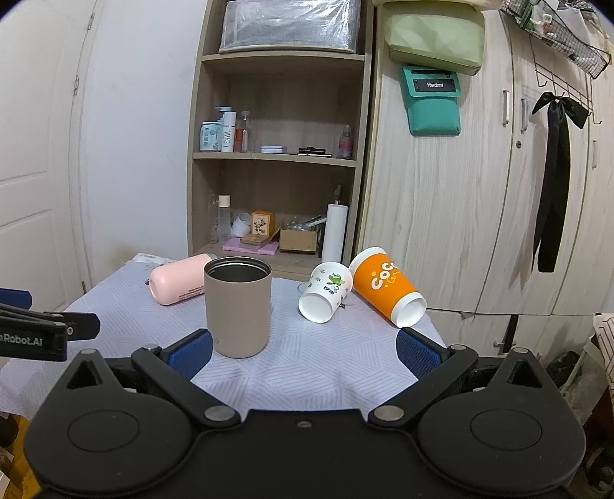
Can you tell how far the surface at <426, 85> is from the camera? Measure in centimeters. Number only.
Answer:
50.8
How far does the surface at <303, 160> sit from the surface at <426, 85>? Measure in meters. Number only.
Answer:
0.368
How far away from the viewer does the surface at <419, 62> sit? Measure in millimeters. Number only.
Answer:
484
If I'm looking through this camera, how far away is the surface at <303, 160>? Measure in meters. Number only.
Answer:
0.710
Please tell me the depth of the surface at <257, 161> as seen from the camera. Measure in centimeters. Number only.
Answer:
97.7
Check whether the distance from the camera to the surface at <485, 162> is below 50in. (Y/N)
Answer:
Y
